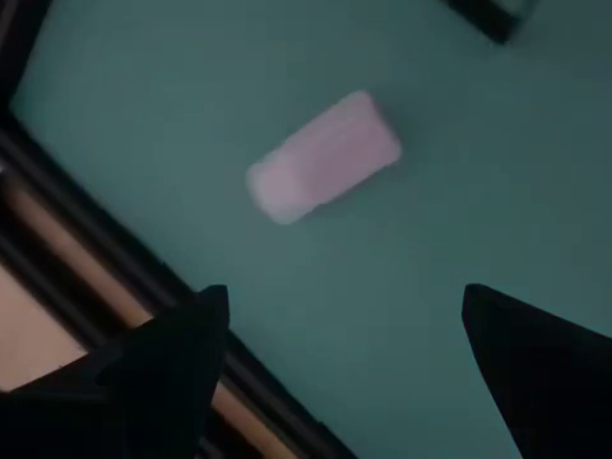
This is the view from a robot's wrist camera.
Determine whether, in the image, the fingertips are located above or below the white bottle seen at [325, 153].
below
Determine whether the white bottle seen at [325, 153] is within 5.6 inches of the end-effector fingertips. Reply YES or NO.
YES
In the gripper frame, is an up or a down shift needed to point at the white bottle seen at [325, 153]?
up
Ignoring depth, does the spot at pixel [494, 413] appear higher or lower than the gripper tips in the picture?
lower
